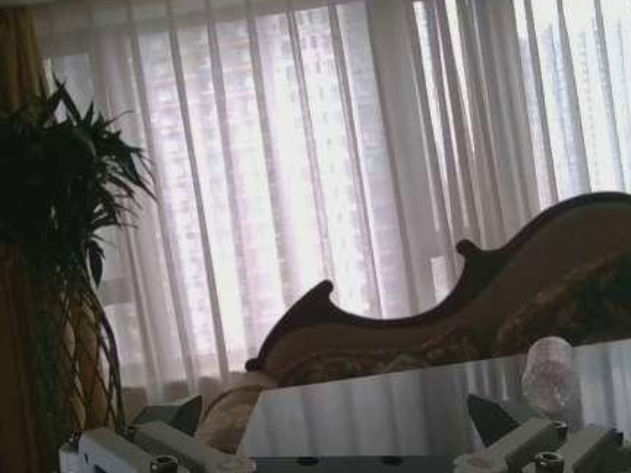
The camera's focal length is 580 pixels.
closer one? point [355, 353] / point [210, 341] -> point [355, 353]
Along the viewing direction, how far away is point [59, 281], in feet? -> 6.6
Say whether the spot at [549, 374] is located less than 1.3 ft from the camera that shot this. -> no
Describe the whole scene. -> A gripper's two jaws reach in from the bottom of the view, facing a pale, glossy surface with a clear, cup-like object on it. Behind it is a sofa with a curvy, dark-trimmed back, and a leafy plant stands on the left. Sheer white curtains cover large windows, with tall buildings faintly visible outside.
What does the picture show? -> It shows a room seen from a gripper's camera, with an ornate sofa back, a leafy plant and bright windows behind sheer curtains.
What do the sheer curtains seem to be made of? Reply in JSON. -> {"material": "thin fabric"}
